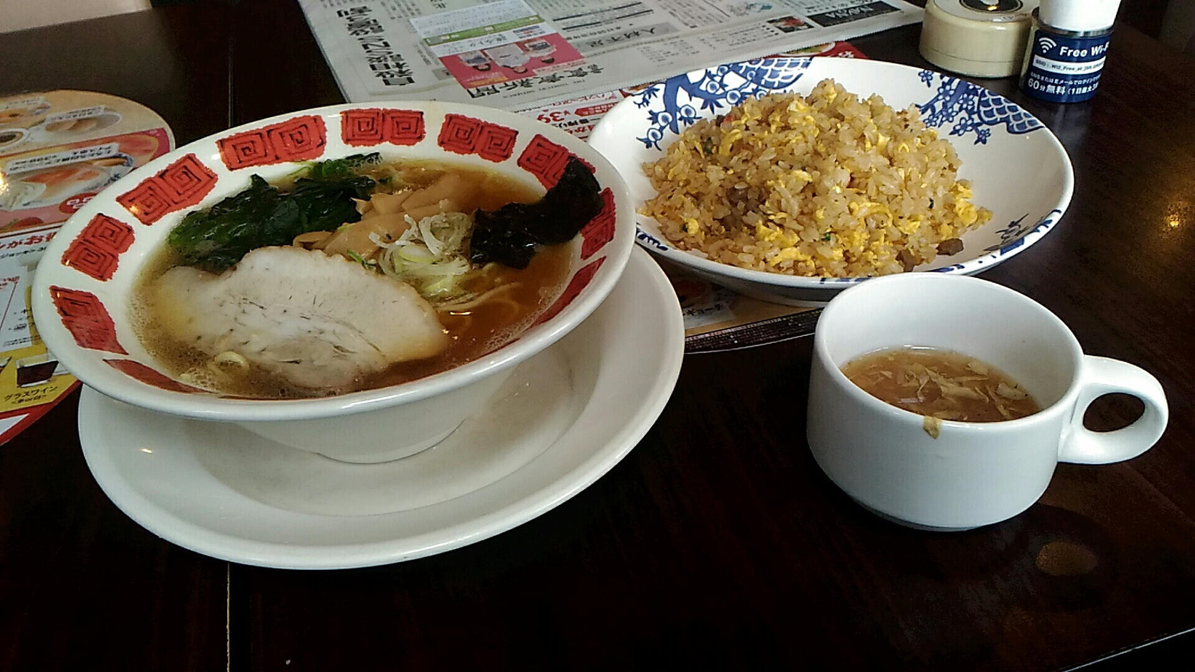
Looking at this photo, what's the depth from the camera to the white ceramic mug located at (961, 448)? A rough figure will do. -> Around 33 centimetres.
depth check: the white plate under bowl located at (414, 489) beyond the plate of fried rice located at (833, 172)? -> no
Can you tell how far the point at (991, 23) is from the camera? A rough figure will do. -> The depth is 64 centimetres.
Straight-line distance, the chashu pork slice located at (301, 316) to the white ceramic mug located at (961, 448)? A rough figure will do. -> Best guess: 23 centimetres.
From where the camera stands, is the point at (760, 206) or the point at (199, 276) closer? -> The point at (199, 276), I think.
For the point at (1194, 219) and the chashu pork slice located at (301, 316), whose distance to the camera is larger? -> The point at (1194, 219), I'd say.
